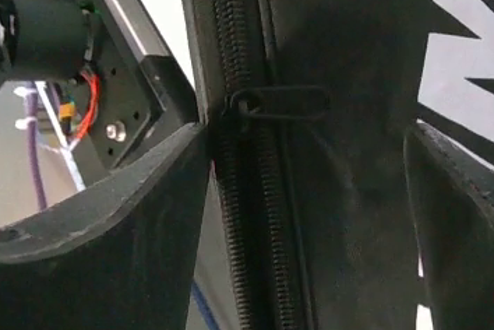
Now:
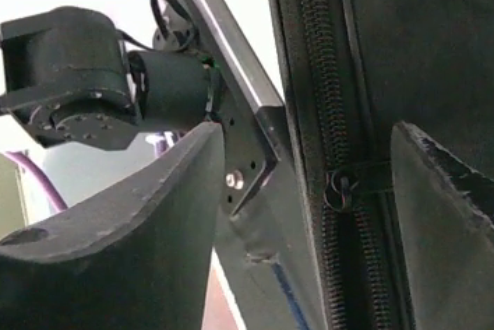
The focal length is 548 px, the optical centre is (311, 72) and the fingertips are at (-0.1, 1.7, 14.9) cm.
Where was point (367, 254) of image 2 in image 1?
[265, 184]
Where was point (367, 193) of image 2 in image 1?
[268, 119]
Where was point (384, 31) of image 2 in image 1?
out of view
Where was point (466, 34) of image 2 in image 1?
out of view
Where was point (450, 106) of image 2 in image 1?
[352, 29]
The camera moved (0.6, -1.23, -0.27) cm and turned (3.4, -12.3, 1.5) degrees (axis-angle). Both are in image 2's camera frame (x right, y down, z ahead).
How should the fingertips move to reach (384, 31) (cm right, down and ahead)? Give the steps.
Match in image 1: out of view, so can't triangulate
Depth by eye ≈ 14.4 cm
Right of the camera = (x − centre x) × depth ÷ focal length = (384 − 311) × 14.4 ÷ 548 = 1.9 cm
Down from the camera = (y − centre y) × depth ÷ focal length = (31 − 72) × 14.4 ÷ 548 = -1.1 cm
Offset = (right, down, depth) − fingertips = (1.9, -1.1, 14.4) − (-0.1, 1.7, 14.9) = (2.0, -2.8, -0.5) cm
Is that point where the fingertips would close? no
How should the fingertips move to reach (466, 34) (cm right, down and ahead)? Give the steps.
Match in image 1: out of view, so can't triangulate
Depth by eye ≈ 15.4 cm
Right of the camera = (x − centre x) × depth ÷ focal length = (466 − 311) × 15.4 ÷ 548 = 4.4 cm
Down from the camera = (y − centre y) × depth ÷ focal length = (34 − 72) × 15.4 ÷ 548 = -1.1 cm
Offset = (right, down, depth) − fingertips = (4.4, -1.1, 15.4) − (-0.1, 1.7, 14.9) = (4.5, -2.8, 0.5) cm
Is that point where the fingertips would close? no
